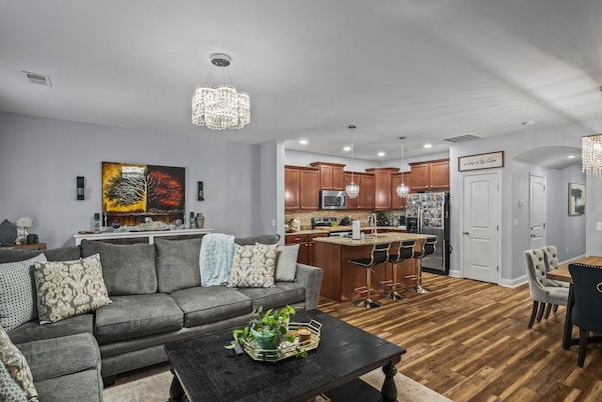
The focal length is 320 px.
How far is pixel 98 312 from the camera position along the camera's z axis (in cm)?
261

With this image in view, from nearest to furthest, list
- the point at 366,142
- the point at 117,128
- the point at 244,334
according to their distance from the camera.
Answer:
the point at 244,334 → the point at 117,128 → the point at 366,142

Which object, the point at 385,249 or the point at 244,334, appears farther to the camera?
the point at 385,249

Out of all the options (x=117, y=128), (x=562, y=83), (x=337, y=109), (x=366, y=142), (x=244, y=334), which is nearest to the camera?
(x=244, y=334)

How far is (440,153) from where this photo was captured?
7568 millimetres

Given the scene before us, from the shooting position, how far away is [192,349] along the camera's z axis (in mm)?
2030

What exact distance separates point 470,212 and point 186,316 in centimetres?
553

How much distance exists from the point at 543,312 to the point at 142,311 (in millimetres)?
4591

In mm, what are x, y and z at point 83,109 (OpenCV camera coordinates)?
(-2940, -1235, 4215)

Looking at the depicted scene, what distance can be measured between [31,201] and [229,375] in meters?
4.58

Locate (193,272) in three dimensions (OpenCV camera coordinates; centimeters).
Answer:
(-119, 79, 349)

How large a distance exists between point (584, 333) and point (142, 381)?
3823mm

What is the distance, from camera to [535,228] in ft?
20.6

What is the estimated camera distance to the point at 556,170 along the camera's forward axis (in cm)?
707

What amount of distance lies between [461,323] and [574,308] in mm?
1184

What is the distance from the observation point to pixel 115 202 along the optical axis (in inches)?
203

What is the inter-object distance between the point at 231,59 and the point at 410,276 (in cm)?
453

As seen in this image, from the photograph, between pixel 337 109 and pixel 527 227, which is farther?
pixel 527 227

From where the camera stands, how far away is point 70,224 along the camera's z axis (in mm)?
4804

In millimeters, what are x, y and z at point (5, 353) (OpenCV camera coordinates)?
(-1364, 701, 1447)

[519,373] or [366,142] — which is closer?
[519,373]

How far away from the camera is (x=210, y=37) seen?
2.41 meters

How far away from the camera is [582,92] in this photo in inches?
140
